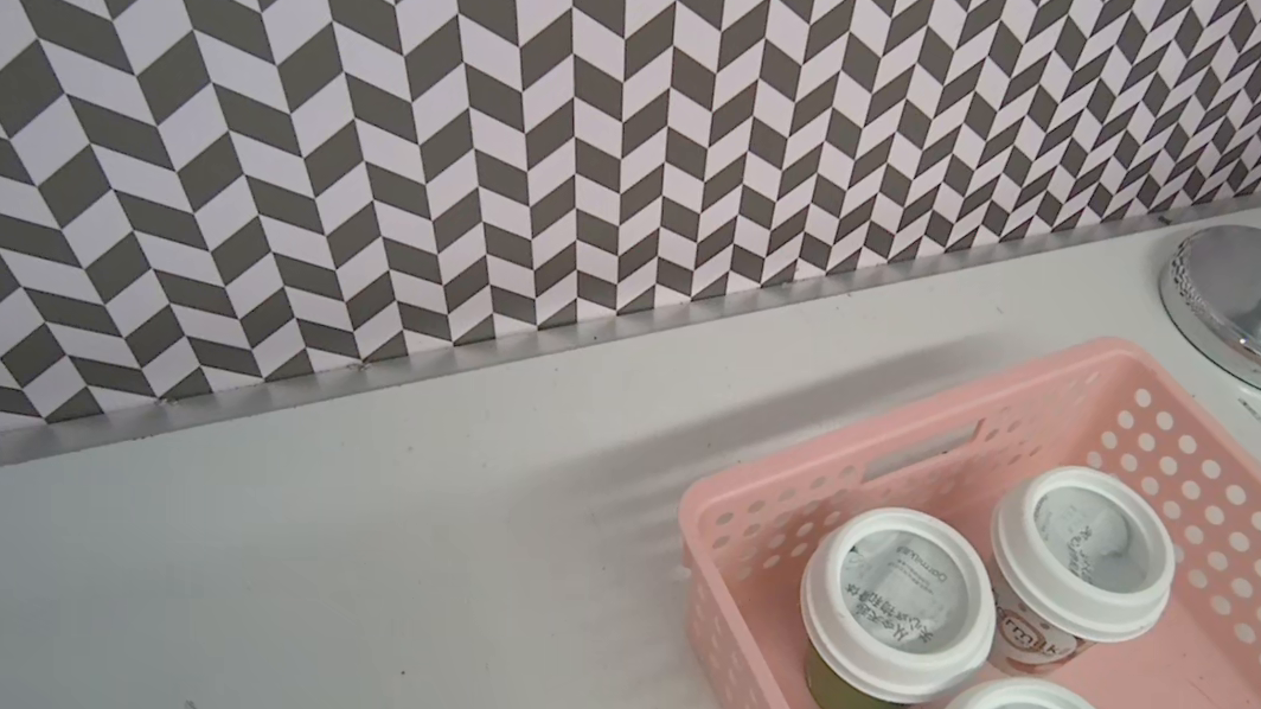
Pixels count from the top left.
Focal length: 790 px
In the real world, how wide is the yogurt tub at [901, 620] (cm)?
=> 7.6 centimetres.
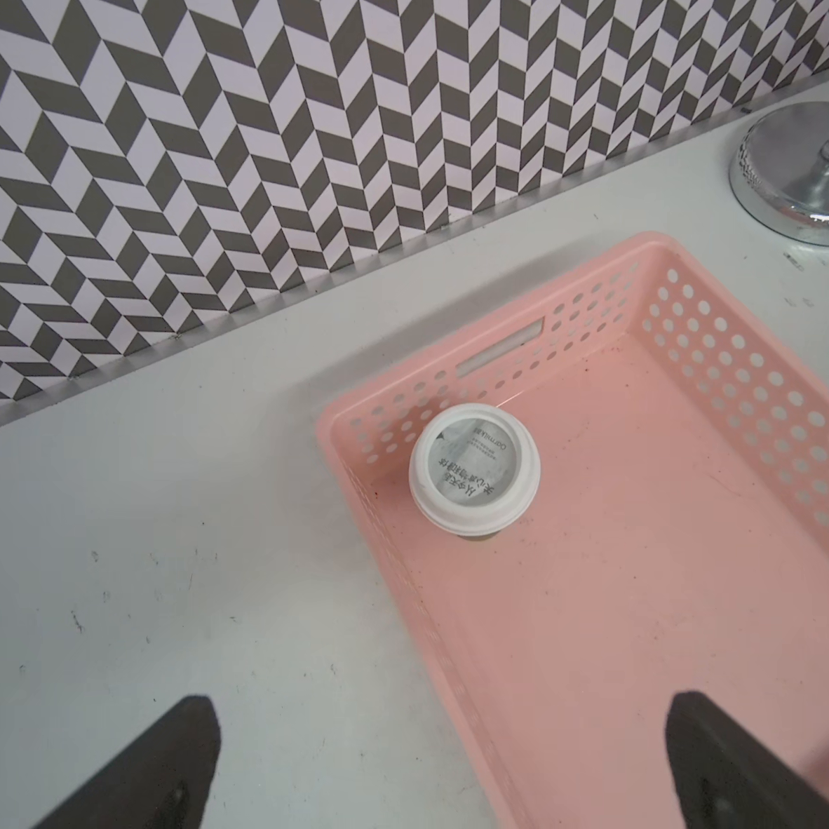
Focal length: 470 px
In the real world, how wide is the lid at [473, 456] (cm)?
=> 6.9 centimetres.
